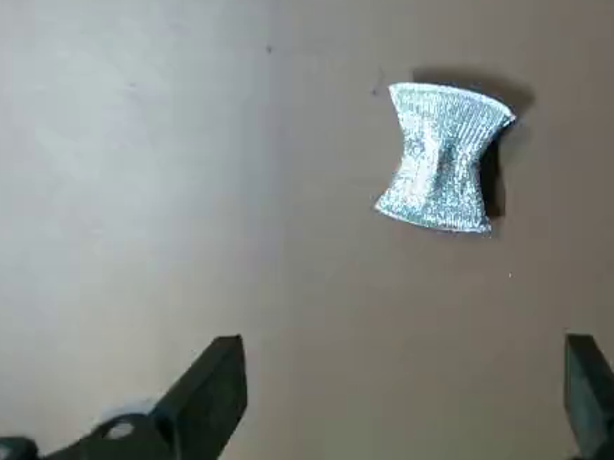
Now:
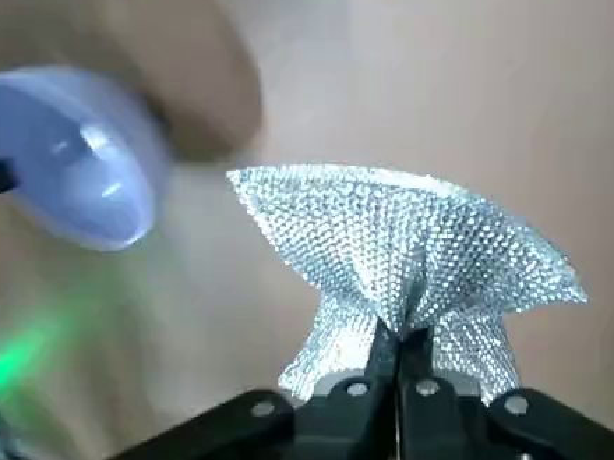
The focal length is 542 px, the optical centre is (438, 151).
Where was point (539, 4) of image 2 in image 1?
[140, 51]
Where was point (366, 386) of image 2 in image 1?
on the gripper
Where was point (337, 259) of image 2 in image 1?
moved
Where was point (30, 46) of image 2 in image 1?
out of view
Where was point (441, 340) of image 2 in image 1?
moved
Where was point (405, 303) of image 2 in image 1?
moved
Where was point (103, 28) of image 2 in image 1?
out of view
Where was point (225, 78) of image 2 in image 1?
out of view
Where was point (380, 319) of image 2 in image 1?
moved
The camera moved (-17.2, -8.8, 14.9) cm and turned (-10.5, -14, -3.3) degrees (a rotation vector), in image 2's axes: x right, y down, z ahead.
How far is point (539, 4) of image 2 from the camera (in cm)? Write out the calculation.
In image 1: (140, 51)
Lens distortion: small
Without the rotation = (140, 51) rotated by (10.5, 14, 3.3) degrees = (293, -55)
Shift in x = 293 − 539 = -246 px
Pixels from centre = 293 − 438 = -145 px
Depth = (focal length × move right − pixels from centre × move ahead) ÷ shift = (542 × (-17.2) − (-145) × 14.9) ÷ (-246) = (-9322.4 − (-2160.5)) ÷ (-246) = -7161.9 ÷ (-246) = 29.1 cm
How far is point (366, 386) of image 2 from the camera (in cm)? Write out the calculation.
In image 1: it moves with the camera, so can't triangulate
Depth ≈ 10.8 cm
